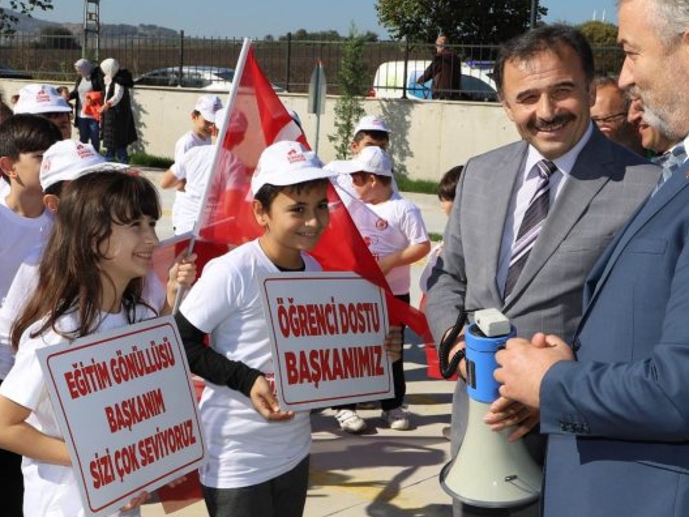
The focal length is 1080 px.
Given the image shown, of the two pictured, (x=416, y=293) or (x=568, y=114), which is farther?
(x=416, y=293)

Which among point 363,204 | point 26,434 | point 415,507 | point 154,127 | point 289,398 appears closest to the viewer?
point 26,434

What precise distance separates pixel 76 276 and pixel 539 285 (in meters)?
1.28

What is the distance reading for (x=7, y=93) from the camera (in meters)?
24.1

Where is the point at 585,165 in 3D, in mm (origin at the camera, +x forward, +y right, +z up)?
(3113, 689, 267)

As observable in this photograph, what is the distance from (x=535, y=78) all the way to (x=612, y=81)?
1.90 metres

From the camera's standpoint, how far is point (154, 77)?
74.8 feet

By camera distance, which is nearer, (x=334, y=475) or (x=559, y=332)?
(x=559, y=332)

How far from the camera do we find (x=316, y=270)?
3.65 metres

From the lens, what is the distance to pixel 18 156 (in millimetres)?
4333

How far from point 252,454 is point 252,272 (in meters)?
0.57

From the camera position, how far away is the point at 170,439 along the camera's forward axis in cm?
306

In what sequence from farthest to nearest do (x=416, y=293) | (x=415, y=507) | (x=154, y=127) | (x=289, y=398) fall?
(x=154, y=127) > (x=416, y=293) > (x=415, y=507) > (x=289, y=398)

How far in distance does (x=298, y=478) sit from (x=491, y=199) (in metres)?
1.09

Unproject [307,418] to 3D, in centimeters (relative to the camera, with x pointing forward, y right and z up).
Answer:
(355, -12, -52)

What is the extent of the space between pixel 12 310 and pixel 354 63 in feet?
52.5

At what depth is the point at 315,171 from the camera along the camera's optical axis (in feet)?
11.5

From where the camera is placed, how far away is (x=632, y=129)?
481cm

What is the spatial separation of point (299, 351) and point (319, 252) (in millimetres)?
978

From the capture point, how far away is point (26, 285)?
364cm

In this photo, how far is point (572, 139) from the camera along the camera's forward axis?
3112 millimetres

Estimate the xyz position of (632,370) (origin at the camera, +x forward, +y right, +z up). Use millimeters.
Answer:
(2065, 545, -211)

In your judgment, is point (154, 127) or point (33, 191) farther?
point (154, 127)
